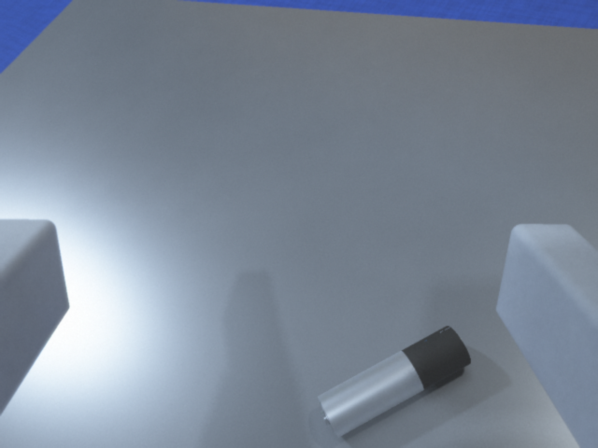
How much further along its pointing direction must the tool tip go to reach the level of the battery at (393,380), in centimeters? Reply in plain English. Ignoring sideways offset, the battery at (393,380) is ahead of the fingertips along the tool axis by 4.5 centimeters.
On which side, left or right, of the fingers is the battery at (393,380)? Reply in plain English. Relative to the end effector, the battery at (393,380) falls on the right.
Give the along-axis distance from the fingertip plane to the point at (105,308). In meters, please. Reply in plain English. For the fingertips to be even with the point at (105,308), the arm must advance 0.106 meters.
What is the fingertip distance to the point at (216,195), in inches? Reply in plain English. From the fingertips, the distance to the point at (216,195) comes to 6.2 inches.
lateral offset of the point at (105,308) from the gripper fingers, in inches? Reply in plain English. Lining my fingers up with the point at (105,308) takes a sideways move of 3.1 inches left.
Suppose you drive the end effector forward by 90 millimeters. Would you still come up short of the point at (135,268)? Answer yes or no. Yes.
